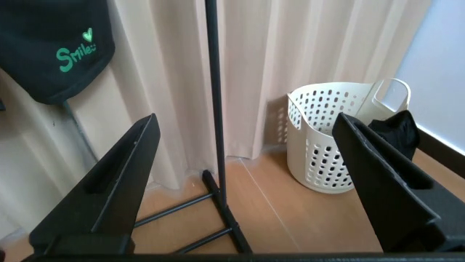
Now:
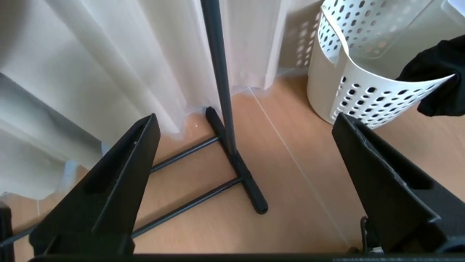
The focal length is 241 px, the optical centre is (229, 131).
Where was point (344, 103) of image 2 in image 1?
[313, 164]
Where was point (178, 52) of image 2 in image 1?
[188, 119]
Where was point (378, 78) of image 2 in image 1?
[330, 139]
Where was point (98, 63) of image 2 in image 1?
[131, 119]
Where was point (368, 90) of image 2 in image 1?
[326, 149]
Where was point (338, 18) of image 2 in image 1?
[306, 107]
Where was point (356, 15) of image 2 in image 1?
[318, 106]
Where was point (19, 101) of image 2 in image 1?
[71, 137]
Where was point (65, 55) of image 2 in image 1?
[112, 110]
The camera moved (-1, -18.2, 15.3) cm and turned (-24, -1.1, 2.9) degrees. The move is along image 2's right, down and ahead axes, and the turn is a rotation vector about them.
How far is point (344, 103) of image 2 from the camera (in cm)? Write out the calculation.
Match in image 1: (313, 164)
Lens distortion: small
Without the rotation = (313, 164) rotated by (24, 1.1, -2.9) degrees = (320, 56)
Disparity in y = 56 - 103 = -47 px
Pixels from centre = 56 - 131 = -75 px
Depth = (focal length · move down - pixels from centre · move ahead) / disparity = (241 · (-18.2) - (-75) · 15.3) / (-47) = (-4386.2 - (-1147.5)) / (-47) = -3238.7 / (-47) = 68.9 cm
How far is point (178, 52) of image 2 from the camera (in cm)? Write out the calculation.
Match in image 1: (188, 119)
Lens distortion: small
Without the rotation = (188, 119) rotated by (24, 1.1, -2.9) degrees = (185, 12)
Disparity in y = 12 - 52 = -40 px
Pixels from centre = 12 - 131 = -119 px
Depth = (focal length · move down - pixels from centre · move ahead) / disparity = (241 · (-18.2) - (-119) · 15.3) / (-40) = (-4386.2 - (-1820.7)) / (-40) = -2565.5 / (-40) = 64.1 cm
